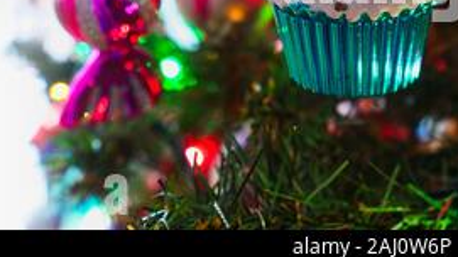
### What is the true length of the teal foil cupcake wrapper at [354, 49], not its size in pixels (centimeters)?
Maybe 5.2 centimeters.

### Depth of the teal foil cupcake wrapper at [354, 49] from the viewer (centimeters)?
Somewhere near 41.5 centimeters.

